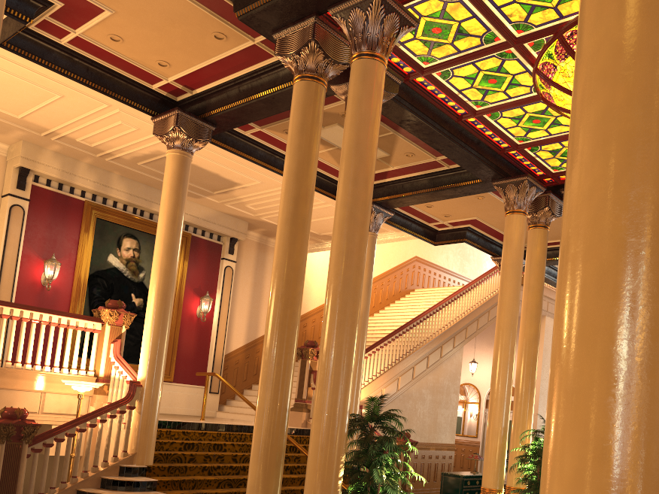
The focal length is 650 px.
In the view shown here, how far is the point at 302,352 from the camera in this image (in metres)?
13.1

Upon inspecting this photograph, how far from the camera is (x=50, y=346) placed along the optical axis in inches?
374

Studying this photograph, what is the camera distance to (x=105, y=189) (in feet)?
45.8

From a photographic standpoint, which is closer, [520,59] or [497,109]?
[520,59]

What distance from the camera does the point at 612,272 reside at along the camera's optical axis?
0.99 meters

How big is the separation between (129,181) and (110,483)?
297 inches

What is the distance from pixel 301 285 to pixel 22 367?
8.18 meters

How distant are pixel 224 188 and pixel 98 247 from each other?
283 cm

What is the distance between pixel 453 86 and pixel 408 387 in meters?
8.61

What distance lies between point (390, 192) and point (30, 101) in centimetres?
607

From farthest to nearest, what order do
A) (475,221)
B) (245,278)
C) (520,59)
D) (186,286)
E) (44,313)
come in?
(245,278), (186,286), (475,221), (44,313), (520,59)

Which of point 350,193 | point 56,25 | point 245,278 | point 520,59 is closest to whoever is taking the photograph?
point 350,193

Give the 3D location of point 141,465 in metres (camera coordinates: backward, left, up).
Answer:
(-8.79, 2.55, -2.97)

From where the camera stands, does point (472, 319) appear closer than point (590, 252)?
No

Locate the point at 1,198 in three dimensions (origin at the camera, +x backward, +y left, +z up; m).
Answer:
(-13.10, 6.14, 0.85)

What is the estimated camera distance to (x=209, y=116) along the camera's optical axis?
9.95 metres

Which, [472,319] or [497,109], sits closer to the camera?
[497,109]

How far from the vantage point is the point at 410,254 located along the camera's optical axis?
22302mm

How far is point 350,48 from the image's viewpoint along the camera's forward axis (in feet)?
23.0

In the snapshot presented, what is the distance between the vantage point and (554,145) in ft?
33.1

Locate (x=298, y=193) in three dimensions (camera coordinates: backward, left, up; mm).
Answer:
(-7034, 329, 536)

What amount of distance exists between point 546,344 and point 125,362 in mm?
15384

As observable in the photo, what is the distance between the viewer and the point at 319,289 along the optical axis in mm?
18975
